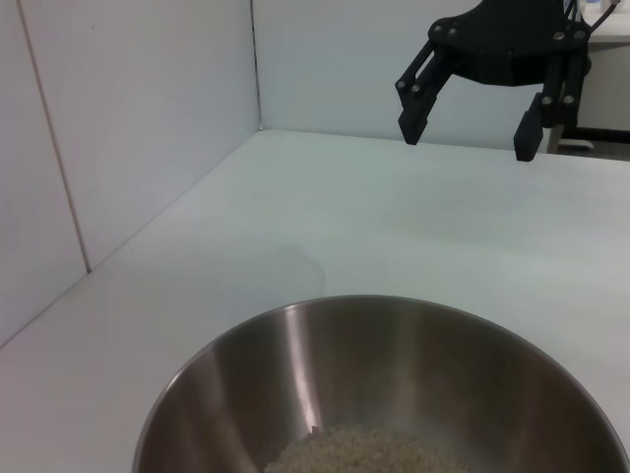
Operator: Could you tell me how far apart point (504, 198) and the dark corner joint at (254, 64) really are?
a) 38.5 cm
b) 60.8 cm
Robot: a
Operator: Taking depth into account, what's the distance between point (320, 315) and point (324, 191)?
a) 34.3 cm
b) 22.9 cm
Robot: a
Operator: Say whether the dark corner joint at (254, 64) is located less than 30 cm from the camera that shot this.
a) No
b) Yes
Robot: a
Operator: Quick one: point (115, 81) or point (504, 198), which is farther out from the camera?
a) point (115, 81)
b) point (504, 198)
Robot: b
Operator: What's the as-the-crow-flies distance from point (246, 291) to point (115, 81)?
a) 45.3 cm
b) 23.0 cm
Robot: b
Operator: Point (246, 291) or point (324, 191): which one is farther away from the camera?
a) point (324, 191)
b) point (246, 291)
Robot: a
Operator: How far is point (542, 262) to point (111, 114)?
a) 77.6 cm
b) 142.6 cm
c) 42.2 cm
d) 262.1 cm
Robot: c
